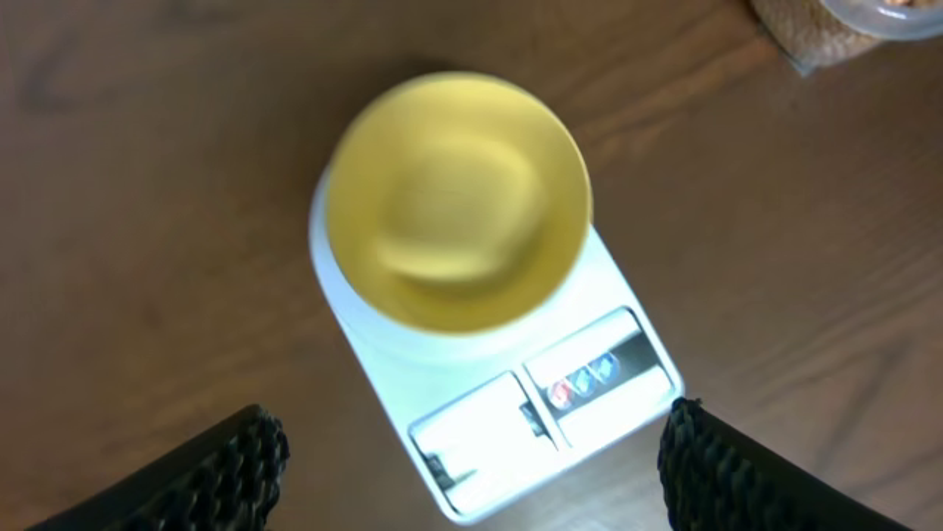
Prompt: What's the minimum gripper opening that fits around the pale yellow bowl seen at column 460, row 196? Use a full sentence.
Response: The real width of the pale yellow bowl seen at column 460, row 196 is roughly 117 millimeters.

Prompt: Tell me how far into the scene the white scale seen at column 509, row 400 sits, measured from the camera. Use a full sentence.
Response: The distance from the camera to the white scale seen at column 509, row 400 is 263 millimeters.

